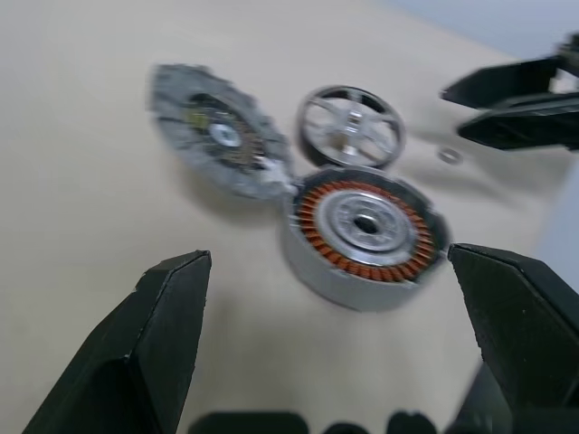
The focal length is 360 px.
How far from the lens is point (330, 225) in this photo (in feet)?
0.54

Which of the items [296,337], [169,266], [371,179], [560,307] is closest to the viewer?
[560,307]

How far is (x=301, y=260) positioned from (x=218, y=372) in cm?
5.5

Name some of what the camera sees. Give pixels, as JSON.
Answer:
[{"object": "tiny metal ring", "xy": [448, 156]}]

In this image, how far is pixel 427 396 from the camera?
0.482 feet

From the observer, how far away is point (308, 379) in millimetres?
140

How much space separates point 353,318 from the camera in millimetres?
164

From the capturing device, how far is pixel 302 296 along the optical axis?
0.545 feet

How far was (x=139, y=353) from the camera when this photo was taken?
61 millimetres

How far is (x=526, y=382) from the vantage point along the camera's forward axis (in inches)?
2.78

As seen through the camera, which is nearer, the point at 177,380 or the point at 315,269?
the point at 177,380

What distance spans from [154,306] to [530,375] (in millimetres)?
73

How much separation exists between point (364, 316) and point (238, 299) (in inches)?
2.28

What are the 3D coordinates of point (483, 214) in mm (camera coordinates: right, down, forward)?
(124, -5, 231)

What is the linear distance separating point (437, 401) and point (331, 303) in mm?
58

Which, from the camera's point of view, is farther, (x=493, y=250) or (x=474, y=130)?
(x=474, y=130)

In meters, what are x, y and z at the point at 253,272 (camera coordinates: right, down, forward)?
(-0.017, 0.023, 0.169)

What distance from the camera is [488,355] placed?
0.08 meters
